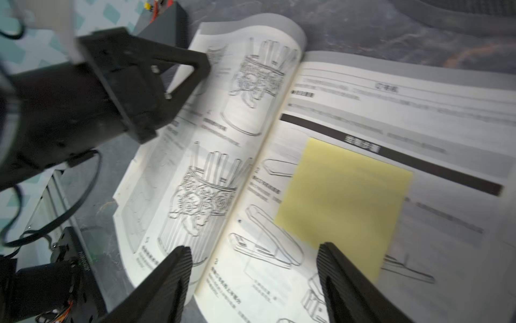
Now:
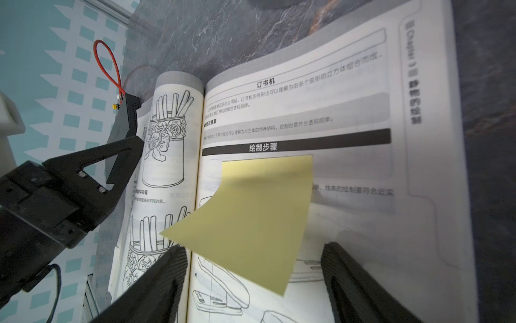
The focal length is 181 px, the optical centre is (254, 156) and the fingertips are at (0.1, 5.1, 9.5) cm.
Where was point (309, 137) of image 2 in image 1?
[417, 157]
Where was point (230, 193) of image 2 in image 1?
[316, 169]
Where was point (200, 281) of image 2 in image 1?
[245, 228]
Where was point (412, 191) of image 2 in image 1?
[503, 237]
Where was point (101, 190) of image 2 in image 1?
[165, 96]
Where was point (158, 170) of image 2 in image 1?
[244, 114]
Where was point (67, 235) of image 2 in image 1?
[143, 129]
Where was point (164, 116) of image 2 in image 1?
[267, 64]
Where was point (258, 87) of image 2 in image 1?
[376, 88]
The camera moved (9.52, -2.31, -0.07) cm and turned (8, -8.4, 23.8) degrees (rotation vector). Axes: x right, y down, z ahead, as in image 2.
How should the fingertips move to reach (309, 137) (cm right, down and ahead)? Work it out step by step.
In image 1: (417, 157)
Lens distortion: small
Corrected for the turn = (417, 157) rotated by (-8, 8.4, -23.8) degrees = (458, 102)
Parallax in x = 458 - 309 = 149 px
Pixels from centre = 458 - 254 = 204 px
Depth = (focal length · move right - pixels from centre · move ahead) / parallax = (181 · 9.52 - 204 · (-0.07)) / 149 = (1723.12 - (-14.28)) / 149 = 1737.4 / 149 = 11.7 cm
Right of the camera = (x - centre x) · depth / focal length = (309 - 254) · 11.7 / 181 = 3.6 cm
Down from the camera = (y - centre y) · depth / focal length = (137 - 156) · 11.7 / 181 = -1.2 cm
From the fingertips = (right, down, depth) - fingertips = (3.6, -1.2, 11.7) - (0.1, 5.1, 9.5) = (3.5, -6.3, 2.2) cm
Between the fingers? no
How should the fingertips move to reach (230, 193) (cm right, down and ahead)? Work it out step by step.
In image 1: (316, 169)
Lens distortion: small
Corrected for the turn = (316, 169) rotated by (-8, 8.4, -23.8) degrees = (353, 162)
Parallax in x = 353 - 230 = 123 px
Pixels from centre = 353 - 254 = 99 px
Depth = (focal length · move right - pixels from centre · move ahead) / parallax = (181 · 9.52 - 99 · (-0.07)) / 123 = (1723.12 - (-6.93)) / 123 = 1730.05 / 123 = 14.1 cm
Right of the camera ≈ -1.8 cm
Down from the camera ≈ 2.6 cm
From the fingertips = (right, down, depth) - fingertips = (-1.8, 2.6, 14.1) - (0.1, 5.1, 9.5) = (-1.9, -2.5, 4.6) cm
Between the fingers? no
